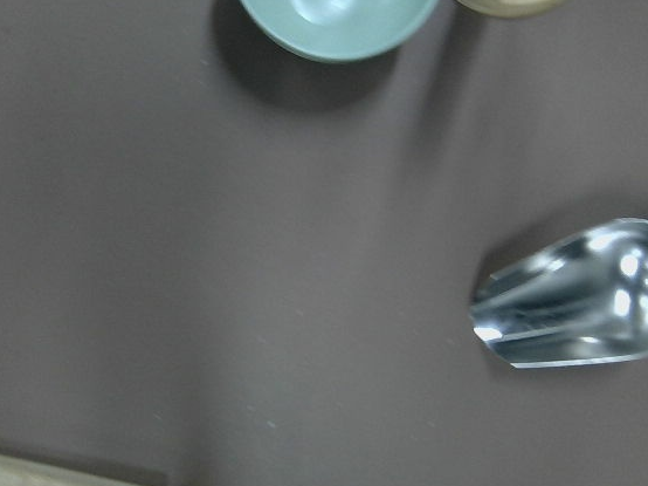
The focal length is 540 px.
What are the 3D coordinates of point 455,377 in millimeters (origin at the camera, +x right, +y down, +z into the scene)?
(97, 99, 399)

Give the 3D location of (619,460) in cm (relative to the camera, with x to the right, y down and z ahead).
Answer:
(22.7, 16.7, 41.6)

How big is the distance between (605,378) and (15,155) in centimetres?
45.4

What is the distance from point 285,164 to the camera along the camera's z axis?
38.1 cm

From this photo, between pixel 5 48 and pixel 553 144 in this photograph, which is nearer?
pixel 5 48

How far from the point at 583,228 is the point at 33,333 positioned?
1.313ft

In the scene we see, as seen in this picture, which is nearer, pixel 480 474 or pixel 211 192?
pixel 211 192

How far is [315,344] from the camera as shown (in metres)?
0.386

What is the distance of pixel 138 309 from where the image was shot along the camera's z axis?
1.216 feet

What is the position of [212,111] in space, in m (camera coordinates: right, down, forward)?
(-0.077, -0.091, 0.374)

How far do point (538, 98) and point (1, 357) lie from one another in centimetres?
42.1

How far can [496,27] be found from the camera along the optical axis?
39.8cm

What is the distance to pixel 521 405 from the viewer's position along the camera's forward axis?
0.406 meters

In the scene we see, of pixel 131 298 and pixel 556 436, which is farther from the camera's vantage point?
pixel 556 436

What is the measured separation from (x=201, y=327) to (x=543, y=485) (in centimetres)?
28.2

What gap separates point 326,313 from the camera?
1.269 feet

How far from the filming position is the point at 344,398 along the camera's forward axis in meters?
0.389

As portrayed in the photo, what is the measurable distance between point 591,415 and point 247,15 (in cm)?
38.7

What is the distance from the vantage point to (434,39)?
39.2cm

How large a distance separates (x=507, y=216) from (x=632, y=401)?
174 millimetres

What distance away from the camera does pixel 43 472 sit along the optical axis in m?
0.359
